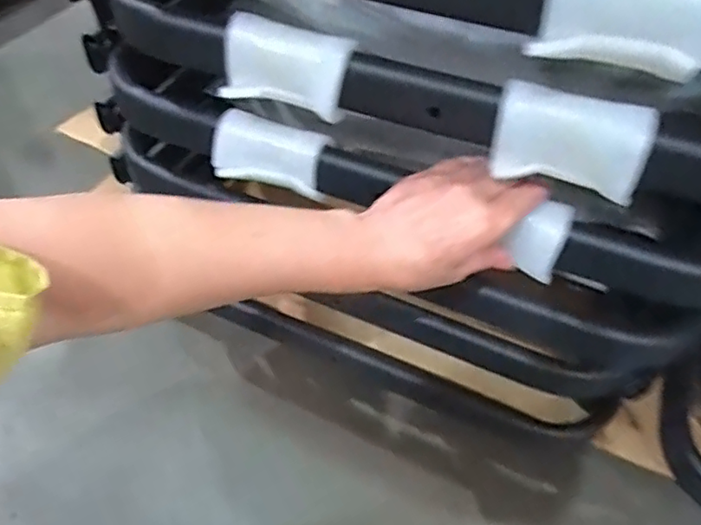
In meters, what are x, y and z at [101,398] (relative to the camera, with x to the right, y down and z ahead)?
(-0.298, 0.162, 0.725)

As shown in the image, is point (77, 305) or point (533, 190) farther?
point (533, 190)

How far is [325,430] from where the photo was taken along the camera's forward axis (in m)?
0.739

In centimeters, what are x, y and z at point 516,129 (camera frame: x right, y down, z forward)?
(9.6, -7.7, 35.2)

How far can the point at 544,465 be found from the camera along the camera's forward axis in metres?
0.718

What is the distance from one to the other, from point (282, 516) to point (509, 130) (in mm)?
509

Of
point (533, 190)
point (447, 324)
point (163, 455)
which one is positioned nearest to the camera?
point (533, 190)

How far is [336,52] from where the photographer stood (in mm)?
367

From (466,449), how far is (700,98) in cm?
45.4

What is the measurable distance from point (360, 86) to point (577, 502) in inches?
21.72

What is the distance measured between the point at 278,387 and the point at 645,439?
41.1 centimetres

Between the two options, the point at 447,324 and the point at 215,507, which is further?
the point at 215,507

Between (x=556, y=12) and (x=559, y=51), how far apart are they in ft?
0.060

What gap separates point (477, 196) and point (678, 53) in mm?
128

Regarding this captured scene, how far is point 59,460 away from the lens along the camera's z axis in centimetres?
67.9

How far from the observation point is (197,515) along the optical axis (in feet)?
2.206

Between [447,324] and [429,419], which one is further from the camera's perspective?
[429,419]

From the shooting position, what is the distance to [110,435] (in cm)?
70.8

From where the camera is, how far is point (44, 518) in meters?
0.646

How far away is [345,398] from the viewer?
75.5cm

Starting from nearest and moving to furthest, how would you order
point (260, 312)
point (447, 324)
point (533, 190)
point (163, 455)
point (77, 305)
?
point (77, 305) → point (533, 190) → point (447, 324) → point (260, 312) → point (163, 455)

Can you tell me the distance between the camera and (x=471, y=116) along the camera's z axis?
37.4 centimetres

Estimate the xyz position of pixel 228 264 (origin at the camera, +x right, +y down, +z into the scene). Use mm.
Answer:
(-61, 1, 303)
